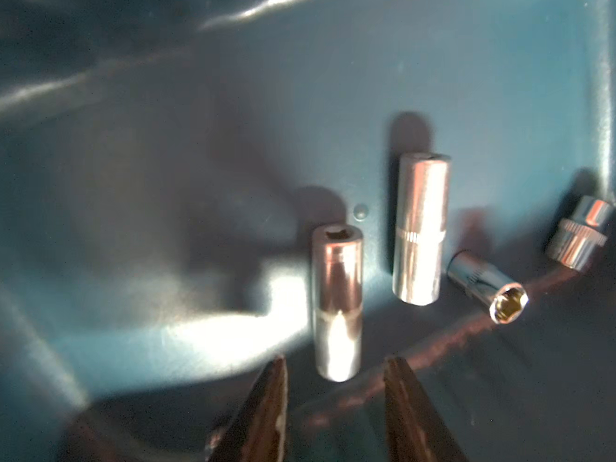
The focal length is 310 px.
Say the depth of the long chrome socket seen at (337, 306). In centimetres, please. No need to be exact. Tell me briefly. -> The long chrome socket seen at (337, 306) appears at a camera distance of 10 cm.
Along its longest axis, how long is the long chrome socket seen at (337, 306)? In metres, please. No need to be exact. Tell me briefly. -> The estimate for the length of the long chrome socket seen at (337, 306) is 0.05 m.
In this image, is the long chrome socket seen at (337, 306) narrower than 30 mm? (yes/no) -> Yes
